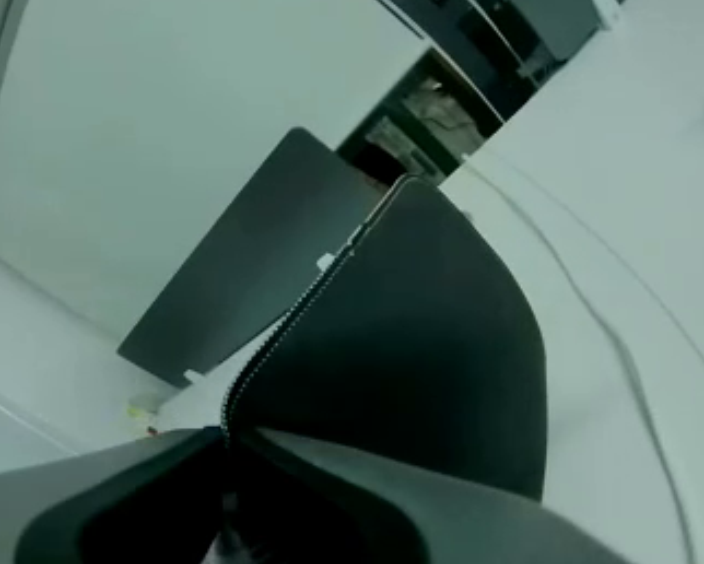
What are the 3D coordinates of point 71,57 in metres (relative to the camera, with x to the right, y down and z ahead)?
(-0.577, -0.510, 0.463)

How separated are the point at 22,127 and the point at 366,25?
87.2 centimetres

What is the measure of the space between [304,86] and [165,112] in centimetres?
30.3

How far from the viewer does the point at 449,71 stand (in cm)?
59.3

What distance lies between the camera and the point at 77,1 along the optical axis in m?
0.397

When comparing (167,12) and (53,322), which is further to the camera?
(53,322)

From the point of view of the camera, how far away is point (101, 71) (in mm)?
497

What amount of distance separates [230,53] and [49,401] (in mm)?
1099

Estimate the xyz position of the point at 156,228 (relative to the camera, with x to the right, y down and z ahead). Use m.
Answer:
(-0.489, -0.138, 0.737)

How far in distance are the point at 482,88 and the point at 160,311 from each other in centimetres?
82.7

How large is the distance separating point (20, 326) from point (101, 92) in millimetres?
823

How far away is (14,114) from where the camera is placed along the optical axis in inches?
19.71

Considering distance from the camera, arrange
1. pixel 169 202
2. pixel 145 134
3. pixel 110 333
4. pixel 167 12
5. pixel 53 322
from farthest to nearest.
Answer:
1. pixel 110 333
2. pixel 53 322
3. pixel 169 202
4. pixel 145 134
5. pixel 167 12

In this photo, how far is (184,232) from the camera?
0.748 m

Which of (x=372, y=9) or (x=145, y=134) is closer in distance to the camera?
(x=372, y=9)

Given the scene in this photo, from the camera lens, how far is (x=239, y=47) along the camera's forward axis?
523mm

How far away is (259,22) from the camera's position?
0.502 metres

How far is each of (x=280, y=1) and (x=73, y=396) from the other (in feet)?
3.963

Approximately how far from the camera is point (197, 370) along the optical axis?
2.660 feet

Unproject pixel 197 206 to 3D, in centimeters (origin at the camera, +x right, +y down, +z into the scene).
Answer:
(-35.4, -18.0, 71.0)

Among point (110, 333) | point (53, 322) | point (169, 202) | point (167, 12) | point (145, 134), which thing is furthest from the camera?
point (110, 333)

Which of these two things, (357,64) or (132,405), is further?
(132,405)

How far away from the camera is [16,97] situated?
0.478m
